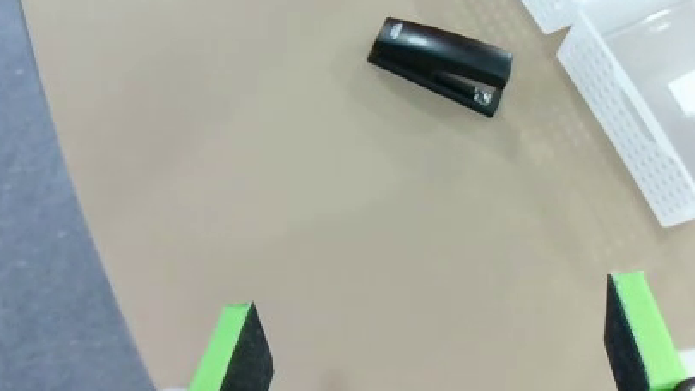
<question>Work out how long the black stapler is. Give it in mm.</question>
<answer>109</answer>
